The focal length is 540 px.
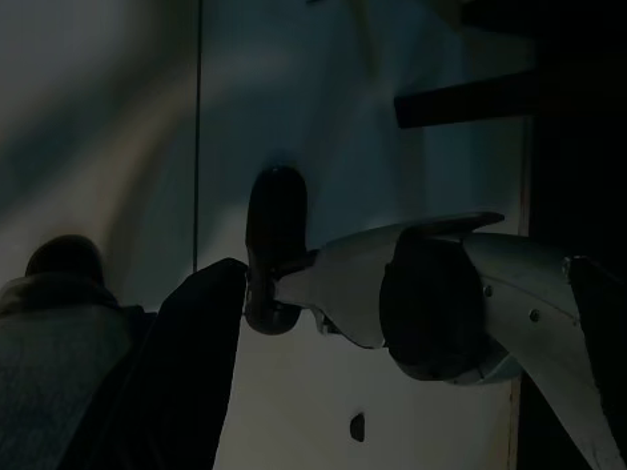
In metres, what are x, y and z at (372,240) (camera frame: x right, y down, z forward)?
(0.042, 0.004, 0.385)

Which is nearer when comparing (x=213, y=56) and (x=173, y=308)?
(x=173, y=308)

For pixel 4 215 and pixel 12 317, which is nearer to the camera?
pixel 12 317

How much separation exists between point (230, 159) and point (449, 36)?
33.4 cm

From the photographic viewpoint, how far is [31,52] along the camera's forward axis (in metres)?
0.505

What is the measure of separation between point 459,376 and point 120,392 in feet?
0.915

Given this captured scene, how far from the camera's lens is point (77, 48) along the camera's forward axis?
519 millimetres

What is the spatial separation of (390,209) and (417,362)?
40.4cm

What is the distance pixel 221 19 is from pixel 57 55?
16.2cm

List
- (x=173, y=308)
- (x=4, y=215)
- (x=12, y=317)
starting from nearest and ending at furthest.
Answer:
1. (x=173, y=308)
2. (x=12, y=317)
3. (x=4, y=215)

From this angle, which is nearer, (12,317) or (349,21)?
(12,317)

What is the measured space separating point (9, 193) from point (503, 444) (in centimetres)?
79.8

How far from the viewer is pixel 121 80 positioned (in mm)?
538

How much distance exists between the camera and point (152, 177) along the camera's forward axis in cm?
56.5

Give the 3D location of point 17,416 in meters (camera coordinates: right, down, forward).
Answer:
(-0.078, 0.048, 0.153)

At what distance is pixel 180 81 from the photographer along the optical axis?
56.1cm

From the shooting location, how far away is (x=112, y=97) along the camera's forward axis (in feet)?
1.764

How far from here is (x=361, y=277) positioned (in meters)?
0.384

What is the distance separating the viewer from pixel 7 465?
5.45 inches

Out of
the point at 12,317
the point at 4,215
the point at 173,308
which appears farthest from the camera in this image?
the point at 4,215

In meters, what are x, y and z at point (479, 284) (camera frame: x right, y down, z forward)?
(0.092, 0.027, 0.296)

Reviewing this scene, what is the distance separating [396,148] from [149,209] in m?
0.310

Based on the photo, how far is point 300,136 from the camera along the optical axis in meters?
0.628
